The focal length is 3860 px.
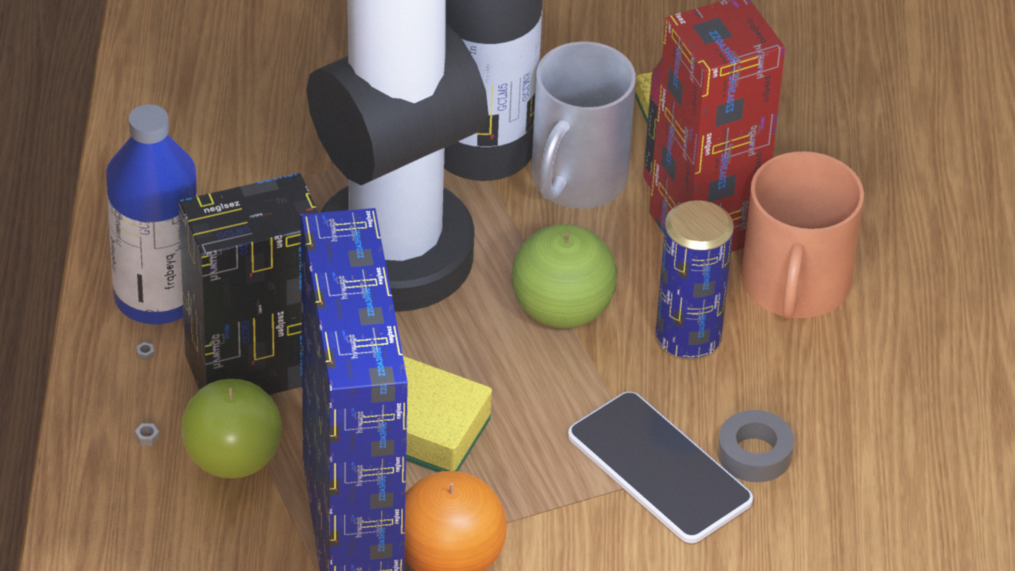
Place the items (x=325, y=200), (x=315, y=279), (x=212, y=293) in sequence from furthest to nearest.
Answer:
1. (x=325, y=200)
2. (x=212, y=293)
3. (x=315, y=279)

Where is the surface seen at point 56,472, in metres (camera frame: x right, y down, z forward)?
(-0.347, 0.144, 2.973)

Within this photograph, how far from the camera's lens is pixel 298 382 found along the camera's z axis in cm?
303.3

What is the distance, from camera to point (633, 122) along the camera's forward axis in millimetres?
3259

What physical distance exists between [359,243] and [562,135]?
0.386 m

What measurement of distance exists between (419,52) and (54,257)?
1237mm

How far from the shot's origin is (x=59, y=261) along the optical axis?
13.406 feet

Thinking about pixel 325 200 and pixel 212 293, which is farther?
pixel 325 200

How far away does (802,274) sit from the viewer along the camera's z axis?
10.081 ft

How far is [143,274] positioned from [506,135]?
1.098ft

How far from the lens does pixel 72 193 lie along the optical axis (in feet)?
13.638

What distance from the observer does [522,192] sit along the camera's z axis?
319.8cm

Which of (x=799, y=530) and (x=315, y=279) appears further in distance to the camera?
(x=799, y=530)

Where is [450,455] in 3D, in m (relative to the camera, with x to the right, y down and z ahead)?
(-0.044, 0.130, 2.962)

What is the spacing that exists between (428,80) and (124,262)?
0.950 feet

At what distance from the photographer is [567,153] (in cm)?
314.5

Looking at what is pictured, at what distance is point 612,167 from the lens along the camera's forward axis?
124.59 inches
